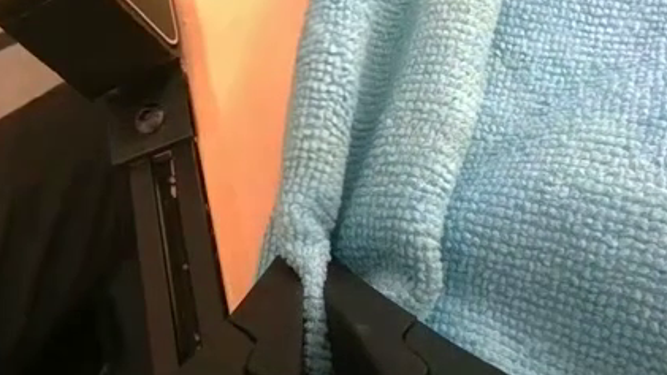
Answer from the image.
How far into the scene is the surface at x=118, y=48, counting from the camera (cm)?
About 11.8 centimeters
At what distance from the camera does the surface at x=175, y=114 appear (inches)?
About 5.2 inches
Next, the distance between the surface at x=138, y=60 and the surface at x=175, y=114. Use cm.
About 1.6 centimeters
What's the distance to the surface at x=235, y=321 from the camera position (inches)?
About 2.9 inches
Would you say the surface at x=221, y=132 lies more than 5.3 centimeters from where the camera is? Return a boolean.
True
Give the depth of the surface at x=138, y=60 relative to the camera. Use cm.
About 12.5 centimeters
